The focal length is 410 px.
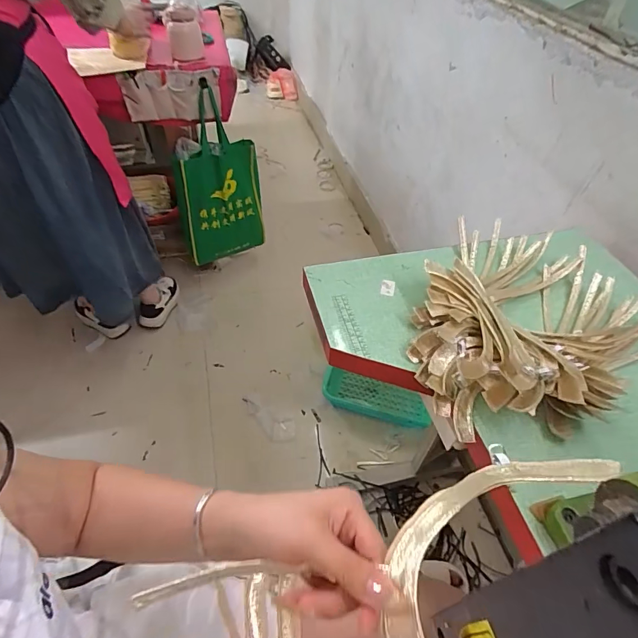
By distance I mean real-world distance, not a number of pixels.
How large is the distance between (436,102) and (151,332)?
4.012ft

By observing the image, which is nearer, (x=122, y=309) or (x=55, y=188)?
(x=55, y=188)

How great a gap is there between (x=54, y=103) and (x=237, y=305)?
84.2 cm

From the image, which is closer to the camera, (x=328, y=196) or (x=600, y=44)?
(x=600, y=44)

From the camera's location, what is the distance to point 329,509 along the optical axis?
0.913 ft

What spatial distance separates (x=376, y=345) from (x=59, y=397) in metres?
1.228

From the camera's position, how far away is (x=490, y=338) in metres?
0.511

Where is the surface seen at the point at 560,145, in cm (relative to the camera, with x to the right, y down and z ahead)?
(49.1, -35.3, 83.1)

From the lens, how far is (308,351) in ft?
4.709

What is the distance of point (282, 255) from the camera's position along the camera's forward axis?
176.7 cm

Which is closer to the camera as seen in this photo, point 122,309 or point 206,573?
point 206,573

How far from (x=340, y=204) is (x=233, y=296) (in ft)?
2.713

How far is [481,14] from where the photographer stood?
101.1cm

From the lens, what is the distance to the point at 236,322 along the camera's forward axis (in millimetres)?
1498

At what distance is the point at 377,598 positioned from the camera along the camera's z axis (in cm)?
23.3

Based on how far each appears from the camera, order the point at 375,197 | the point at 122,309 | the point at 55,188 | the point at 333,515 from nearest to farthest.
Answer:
1. the point at 333,515
2. the point at 55,188
3. the point at 122,309
4. the point at 375,197

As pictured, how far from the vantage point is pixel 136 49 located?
1.130 metres

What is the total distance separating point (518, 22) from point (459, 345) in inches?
33.23

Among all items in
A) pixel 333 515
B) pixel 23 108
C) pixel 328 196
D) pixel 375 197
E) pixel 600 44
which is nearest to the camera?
pixel 333 515

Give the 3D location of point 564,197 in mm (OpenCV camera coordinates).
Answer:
(507, -252, 845)

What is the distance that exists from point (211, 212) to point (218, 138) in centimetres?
23.8

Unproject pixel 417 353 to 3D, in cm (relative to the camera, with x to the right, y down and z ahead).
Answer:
(12.6, 4.4, 52.4)

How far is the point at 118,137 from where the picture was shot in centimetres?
198.4
